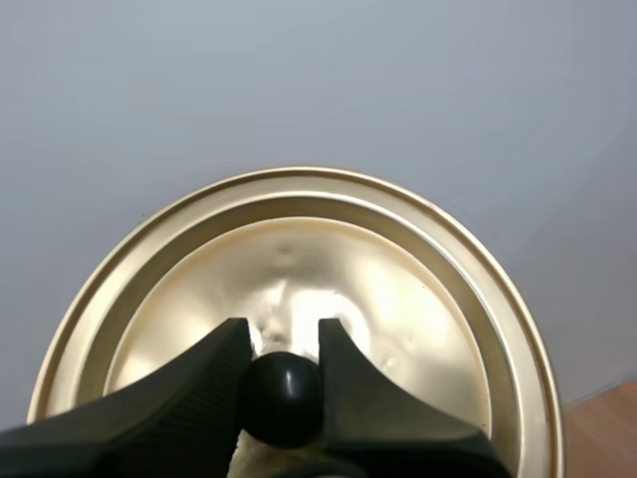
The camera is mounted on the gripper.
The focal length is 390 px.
Tell me the distance from the viewpoint to the spot at (609, 188). It's 34.0 cm away.
Check: the spot at (6, 317) nearer than 10 cm to camera? True or false? False
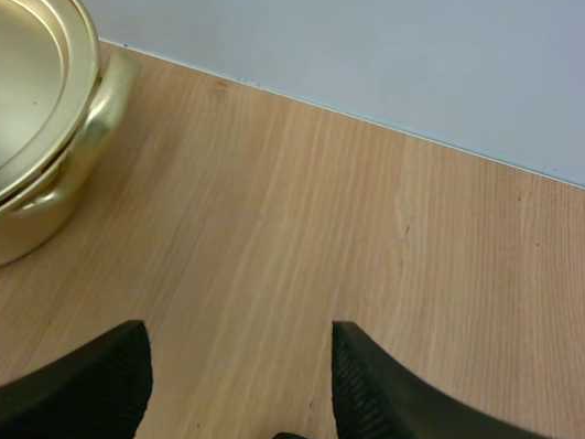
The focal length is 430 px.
Tell me the distance from the viewpoint to the spot at (374, 64). It's 25.5 cm away.
Check: the spot at (412, 39) nearer than 31 cm to camera? True or false? True
